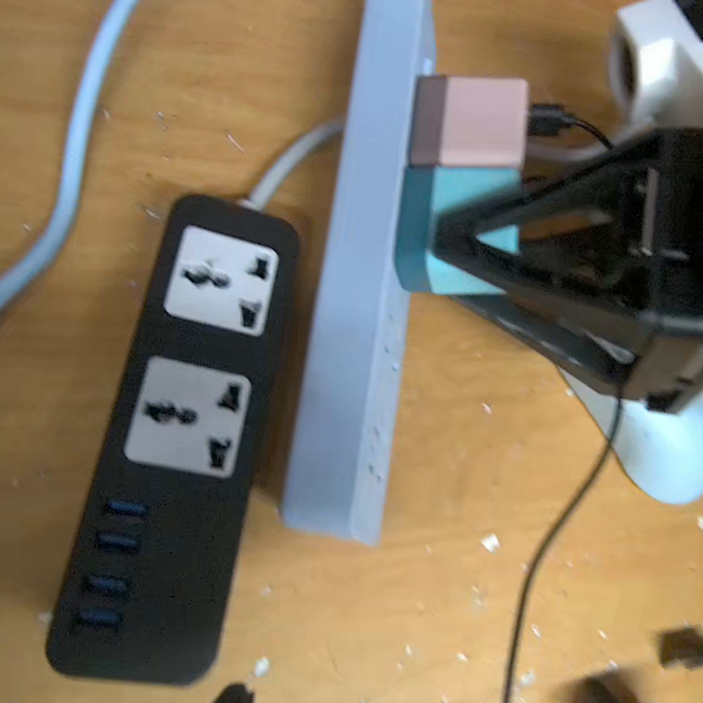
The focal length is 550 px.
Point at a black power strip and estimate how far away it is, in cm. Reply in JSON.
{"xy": [149, 576], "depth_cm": 16.9}
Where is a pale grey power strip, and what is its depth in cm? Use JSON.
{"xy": [344, 434], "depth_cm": 18.7}
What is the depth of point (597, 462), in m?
0.266
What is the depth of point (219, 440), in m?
0.185
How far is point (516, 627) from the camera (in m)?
0.233
